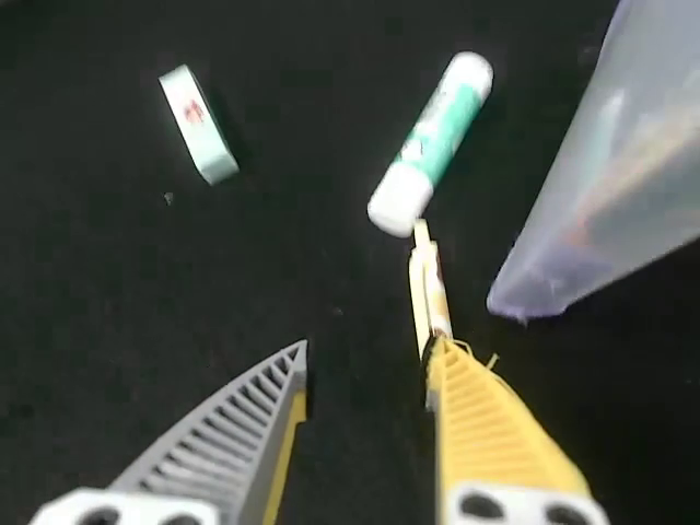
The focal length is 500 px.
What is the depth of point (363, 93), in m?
0.251
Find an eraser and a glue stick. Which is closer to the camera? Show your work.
Eraser: pixel (210, 153), depth: about 24.3 cm
Glue stick: pixel (401, 196), depth: about 21.5 cm
Compare the depths: 21.5 < 24.3
Closer to the camera: glue stick
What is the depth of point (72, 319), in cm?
24.2
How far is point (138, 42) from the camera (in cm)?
29.5
